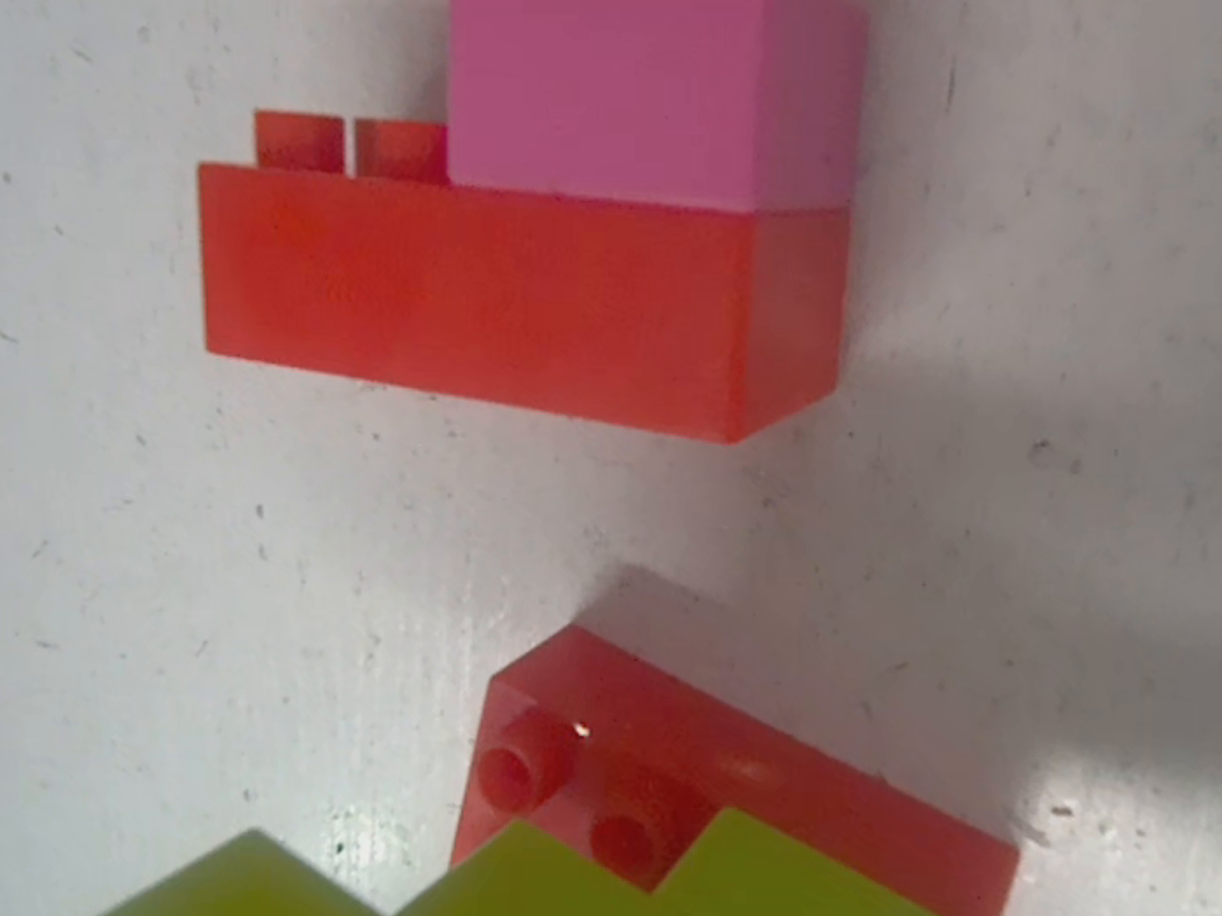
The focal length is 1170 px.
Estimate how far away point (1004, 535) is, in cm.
12.6
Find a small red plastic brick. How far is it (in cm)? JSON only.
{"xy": [619, 757], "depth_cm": 12.7}
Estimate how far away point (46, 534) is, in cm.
18.6
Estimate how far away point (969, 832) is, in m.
0.134
